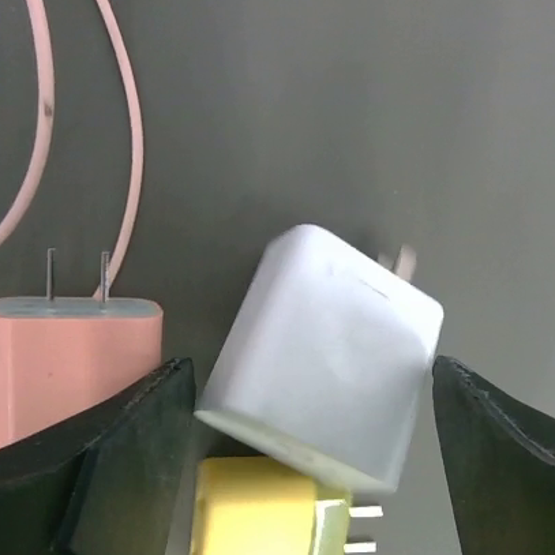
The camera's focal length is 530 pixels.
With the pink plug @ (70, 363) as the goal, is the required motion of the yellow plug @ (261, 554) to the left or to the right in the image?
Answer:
left
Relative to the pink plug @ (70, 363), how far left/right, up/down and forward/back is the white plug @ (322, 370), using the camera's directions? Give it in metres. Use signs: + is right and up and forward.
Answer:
+0.06, +0.00, +0.01
